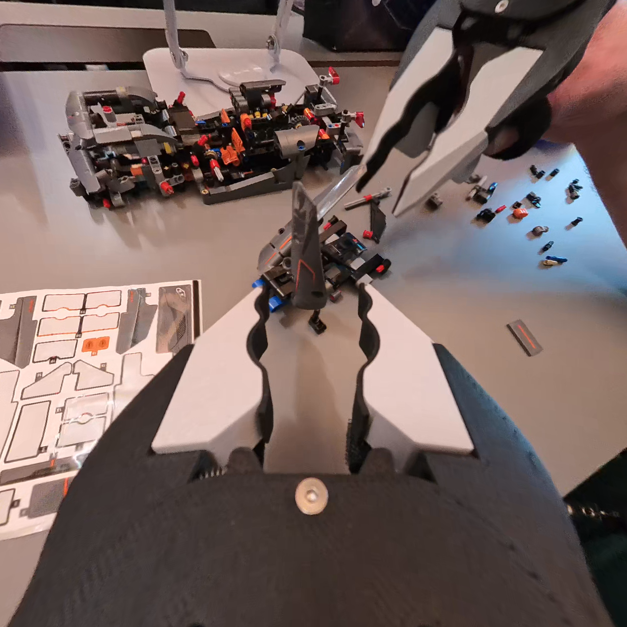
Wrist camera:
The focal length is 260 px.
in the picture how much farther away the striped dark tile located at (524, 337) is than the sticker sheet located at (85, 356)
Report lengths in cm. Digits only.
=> 5.9
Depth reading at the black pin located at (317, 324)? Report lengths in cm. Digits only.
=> 20.8
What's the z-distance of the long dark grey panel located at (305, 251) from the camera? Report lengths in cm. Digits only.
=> 11.7
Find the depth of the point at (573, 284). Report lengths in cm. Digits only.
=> 28.1
